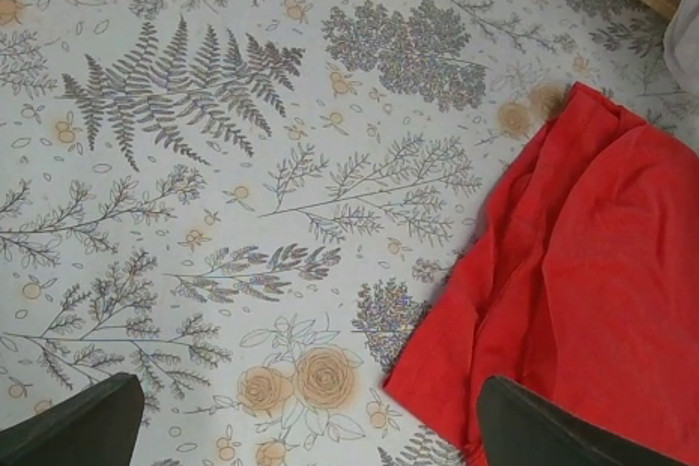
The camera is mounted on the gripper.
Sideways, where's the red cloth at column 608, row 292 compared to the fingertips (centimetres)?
right: 21.2
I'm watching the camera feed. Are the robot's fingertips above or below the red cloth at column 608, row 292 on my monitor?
below
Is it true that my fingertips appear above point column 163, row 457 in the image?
yes
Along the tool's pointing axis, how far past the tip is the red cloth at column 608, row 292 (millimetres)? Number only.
201
